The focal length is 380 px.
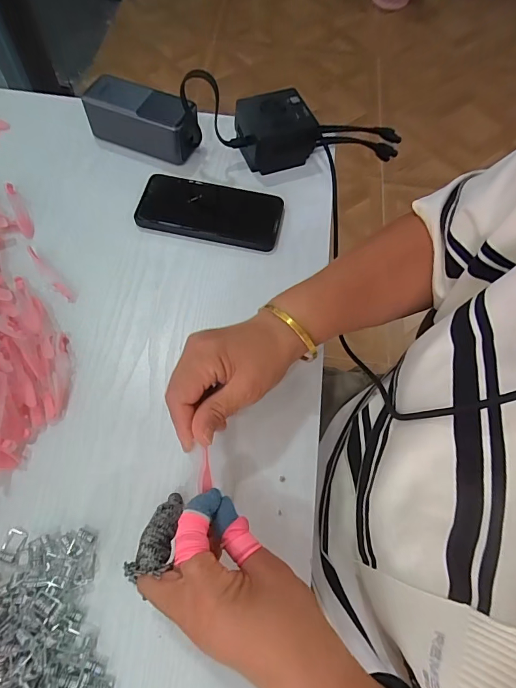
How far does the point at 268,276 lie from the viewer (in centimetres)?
40.2

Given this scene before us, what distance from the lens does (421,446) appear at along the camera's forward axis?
0.834ft

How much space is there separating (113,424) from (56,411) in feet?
0.171

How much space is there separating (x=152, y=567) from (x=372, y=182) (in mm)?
1756

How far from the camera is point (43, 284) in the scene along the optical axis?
374 millimetres

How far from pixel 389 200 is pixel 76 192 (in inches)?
59.39

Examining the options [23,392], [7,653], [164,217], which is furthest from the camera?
[164,217]

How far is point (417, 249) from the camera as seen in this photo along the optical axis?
338mm

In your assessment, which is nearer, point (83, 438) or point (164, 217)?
point (83, 438)

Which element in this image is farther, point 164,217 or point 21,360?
point 164,217

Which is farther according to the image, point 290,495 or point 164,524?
point 290,495

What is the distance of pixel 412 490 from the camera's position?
249mm

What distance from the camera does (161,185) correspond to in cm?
43.6

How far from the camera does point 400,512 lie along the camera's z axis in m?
0.252

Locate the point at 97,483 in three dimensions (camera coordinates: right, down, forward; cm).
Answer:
(-13.6, 11.7, 29.9)

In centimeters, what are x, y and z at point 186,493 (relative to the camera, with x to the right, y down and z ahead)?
(-6.1, 12.5, 30.2)

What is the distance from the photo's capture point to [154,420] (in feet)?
1.082

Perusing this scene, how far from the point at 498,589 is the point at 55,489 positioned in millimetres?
304

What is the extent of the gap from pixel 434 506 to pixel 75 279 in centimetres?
37.3

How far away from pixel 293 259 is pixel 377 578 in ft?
0.992

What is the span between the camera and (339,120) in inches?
85.91

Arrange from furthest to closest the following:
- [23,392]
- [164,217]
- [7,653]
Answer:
[164,217] > [23,392] > [7,653]

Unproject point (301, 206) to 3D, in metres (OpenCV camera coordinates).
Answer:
(0.048, -0.160, 0.452)
